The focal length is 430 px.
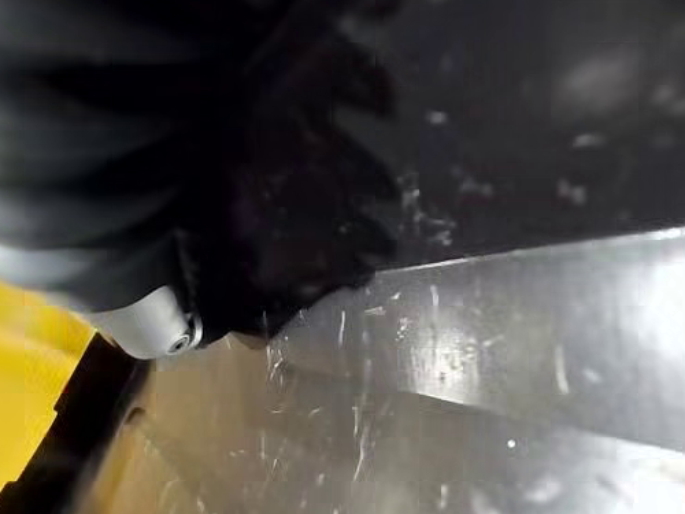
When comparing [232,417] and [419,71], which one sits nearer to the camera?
[419,71]

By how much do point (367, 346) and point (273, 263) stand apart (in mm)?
27

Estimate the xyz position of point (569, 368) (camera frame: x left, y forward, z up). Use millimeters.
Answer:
(-30, 55, -14)

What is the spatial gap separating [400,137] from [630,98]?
0.109ft

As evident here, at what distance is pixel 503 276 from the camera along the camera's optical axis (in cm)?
6.6

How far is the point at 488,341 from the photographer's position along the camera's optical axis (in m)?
0.064

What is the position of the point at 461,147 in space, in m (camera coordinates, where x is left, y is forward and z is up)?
(-0.016, 0.062, 0.015)

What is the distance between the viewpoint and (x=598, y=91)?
65mm

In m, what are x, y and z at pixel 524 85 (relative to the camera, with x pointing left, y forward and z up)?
(-0.028, 0.069, 0.026)

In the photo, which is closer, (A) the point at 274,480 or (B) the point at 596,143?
(B) the point at 596,143

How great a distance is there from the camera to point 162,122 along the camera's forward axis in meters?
0.069

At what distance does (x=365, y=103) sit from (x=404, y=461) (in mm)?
56

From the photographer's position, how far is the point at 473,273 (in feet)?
0.229

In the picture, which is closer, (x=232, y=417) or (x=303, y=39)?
(x=303, y=39)

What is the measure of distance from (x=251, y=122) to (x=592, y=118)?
0.054 metres

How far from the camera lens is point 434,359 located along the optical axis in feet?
0.232

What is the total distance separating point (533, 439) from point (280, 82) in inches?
2.61

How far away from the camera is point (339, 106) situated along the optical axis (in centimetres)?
7.2

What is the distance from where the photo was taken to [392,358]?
0.077m

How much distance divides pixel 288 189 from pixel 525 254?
4.7 centimetres

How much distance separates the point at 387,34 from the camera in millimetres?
69
